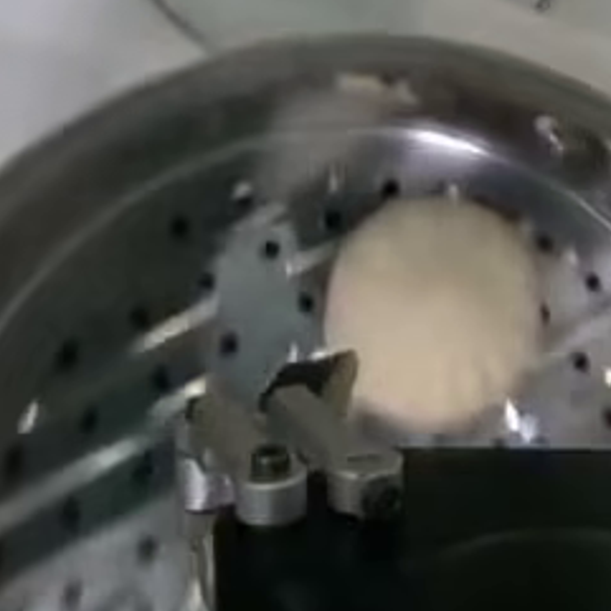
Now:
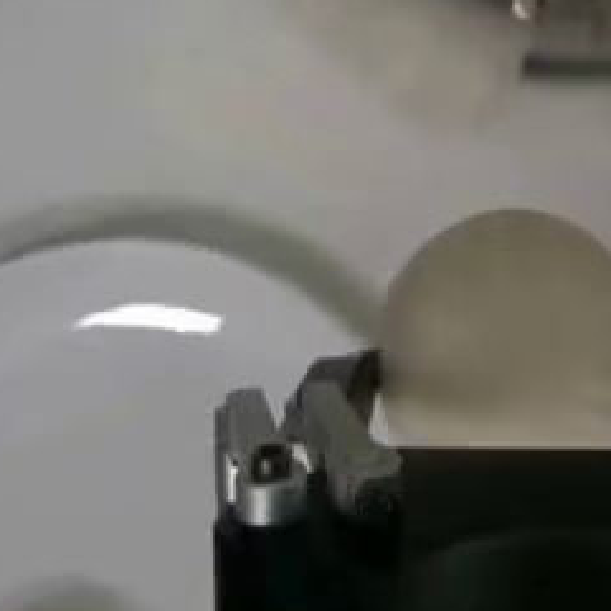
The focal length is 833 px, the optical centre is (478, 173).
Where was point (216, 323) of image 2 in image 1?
out of view
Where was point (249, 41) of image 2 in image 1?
out of view
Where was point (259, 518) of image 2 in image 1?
on the gripper
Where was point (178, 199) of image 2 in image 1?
out of view
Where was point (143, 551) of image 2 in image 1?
out of view
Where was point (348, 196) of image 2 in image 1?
out of view
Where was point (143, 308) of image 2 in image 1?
out of view
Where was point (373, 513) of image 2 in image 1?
on the gripper
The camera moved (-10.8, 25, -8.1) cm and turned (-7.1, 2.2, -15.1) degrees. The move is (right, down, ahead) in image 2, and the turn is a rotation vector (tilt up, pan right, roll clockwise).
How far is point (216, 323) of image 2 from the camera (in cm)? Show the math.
In image 1: out of view, so can't triangulate
Estimated depth ≈ 44.1 cm
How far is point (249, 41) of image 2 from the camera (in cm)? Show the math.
In image 1: out of view, so can't triangulate
Estimated depth ≈ 46.7 cm
